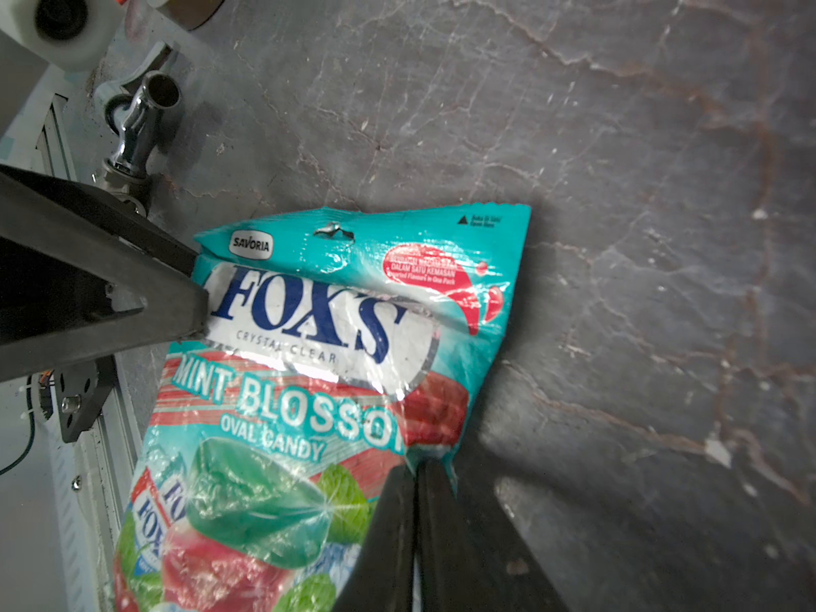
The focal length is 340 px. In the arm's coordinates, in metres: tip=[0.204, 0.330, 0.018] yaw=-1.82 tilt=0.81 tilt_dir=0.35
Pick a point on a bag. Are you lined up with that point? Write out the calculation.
Bag: at (327, 385)
Where the gripper would land, going straight down: (437, 480)
Offset right in the picture ≈ -0.022 m
Offset up in the picture ≈ 0.026 m
Picture right, in the arm's axes = (cos(yaw), sin(yaw)) = (cos(-1.82), sin(-1.82)) = (-0.247, -0.969)
Picture up, in the arm's axes = (-sin(yaw), cos(yaw)) = (0.969, -0.247)
Move = offset right · picture right + offset up · picture up = -0.022 · (-0.247, -0.969) + 0.026 · (0.969, -0.247) = (0.031, 0.015) m
Goal = tip + move = (0.204, 0.330) + (0.031, 0.015) = (0.235, 0.345) m
Length of the move = √(0.031² + 0.015²) = 0.034 m
Lined up (within 0.02 m)? 0.034 ≥ 0.02, so no
